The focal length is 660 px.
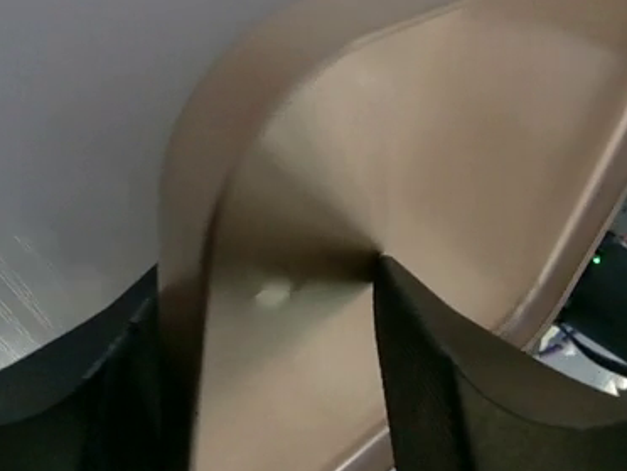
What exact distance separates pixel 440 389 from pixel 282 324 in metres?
0.061

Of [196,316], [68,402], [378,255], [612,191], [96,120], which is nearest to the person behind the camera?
[68,402]

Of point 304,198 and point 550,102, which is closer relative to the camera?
point 304,198

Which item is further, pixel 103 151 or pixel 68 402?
pixel 103 151

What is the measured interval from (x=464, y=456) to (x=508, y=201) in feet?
0.479

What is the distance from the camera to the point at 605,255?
410 millimetres

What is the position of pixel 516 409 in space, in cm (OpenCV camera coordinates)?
(2.0, 1.7, 6.7)

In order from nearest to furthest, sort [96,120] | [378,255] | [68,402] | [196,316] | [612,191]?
[68,402]
[196,316]
[96,120]
[378,255]
[612,191]

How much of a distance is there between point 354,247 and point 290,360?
3.0 centimetres

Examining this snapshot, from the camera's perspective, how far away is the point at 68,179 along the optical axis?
127 millimetres

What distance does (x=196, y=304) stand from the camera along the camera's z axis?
0.094 meters

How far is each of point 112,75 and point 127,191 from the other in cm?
2.7

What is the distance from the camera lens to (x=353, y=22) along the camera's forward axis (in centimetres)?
8.7

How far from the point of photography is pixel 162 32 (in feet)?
0.406

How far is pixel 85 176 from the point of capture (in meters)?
0.129

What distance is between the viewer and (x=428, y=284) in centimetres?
18.9

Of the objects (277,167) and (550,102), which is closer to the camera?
(277,167)

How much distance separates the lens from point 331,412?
193 millimetres

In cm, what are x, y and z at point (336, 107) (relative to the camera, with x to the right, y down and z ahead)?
(0.4, -2.0, 10.3)

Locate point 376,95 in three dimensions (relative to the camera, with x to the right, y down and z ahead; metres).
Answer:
(0.010, -0.023, 0.110)

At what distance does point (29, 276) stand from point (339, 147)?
69 millimetres

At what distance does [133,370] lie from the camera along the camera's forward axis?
0.084 m

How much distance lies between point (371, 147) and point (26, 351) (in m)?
0.087
